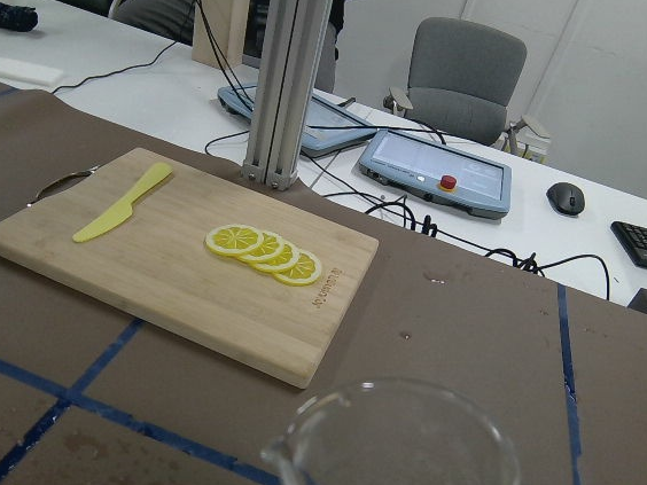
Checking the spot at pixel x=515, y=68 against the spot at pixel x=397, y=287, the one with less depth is the spot at pixel x=397, y=287.
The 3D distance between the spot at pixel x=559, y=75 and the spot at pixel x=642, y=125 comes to 44 cm.
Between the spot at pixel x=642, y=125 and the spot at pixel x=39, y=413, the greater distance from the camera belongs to the spot at pixel x=642, y=125.
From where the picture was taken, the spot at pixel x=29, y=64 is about 109 cm away.
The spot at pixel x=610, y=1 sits 212 cm from the camera.
